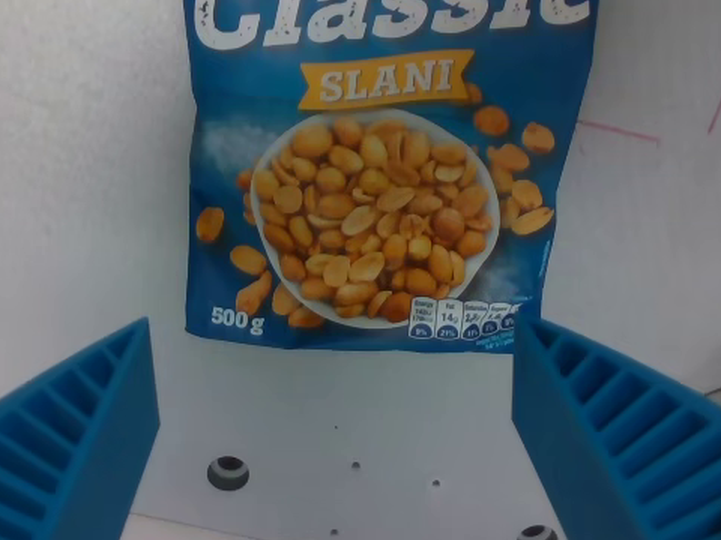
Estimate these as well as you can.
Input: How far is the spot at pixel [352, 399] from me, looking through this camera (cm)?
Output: 31.9 cm
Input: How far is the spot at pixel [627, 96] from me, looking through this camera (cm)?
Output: 27.9 cm
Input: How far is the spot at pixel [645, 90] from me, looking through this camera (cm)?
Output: 27.9 cm
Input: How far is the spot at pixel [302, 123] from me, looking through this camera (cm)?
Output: 26.3 cm
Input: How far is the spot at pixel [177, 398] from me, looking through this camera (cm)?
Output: 31.6 cm
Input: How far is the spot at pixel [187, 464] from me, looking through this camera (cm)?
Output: 32.8 cm
